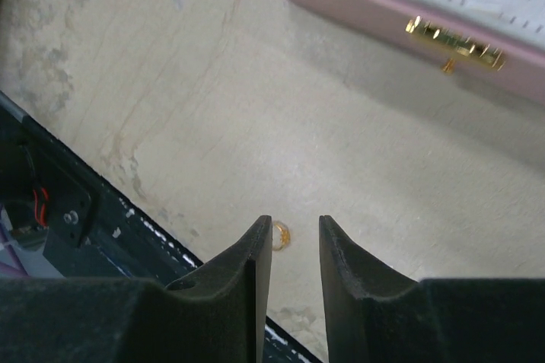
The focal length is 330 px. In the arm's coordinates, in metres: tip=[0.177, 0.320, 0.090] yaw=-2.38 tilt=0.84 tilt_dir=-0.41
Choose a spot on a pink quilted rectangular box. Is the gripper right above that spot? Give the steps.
Pink quilted rectangular box: pixel (533, 45)
Where the gripper would land: (345, 195)
Gap right in the image: about 0.085 m
Gap up in the image: about 0.066 m
Image right, in the arm's axes = (cos(yaw), sin(yaw)) = (cos(-2.38), sin(-2.38)) = (-0.724, -0.690)
Image up, in the arm's axes = (-sin(yaw), cos(yaw)) = (0.690, -0.724)
Move = gap right * image right + gap up * image up = 0.085 * (-0.724, -0.690) + 0.066 * (0.690, -0.724) = (-0.016, -0.106) m
Goal = tip + move = (0.177, 0.320) + (-0.016, -0.106) = (0.161, 0.214) m
Length of the move = sqrt((-0.016)^2 + (-0.106)^2) = 0.107 m
Lined up (within 0.02 m)? 0.107 >= 0.02, so no
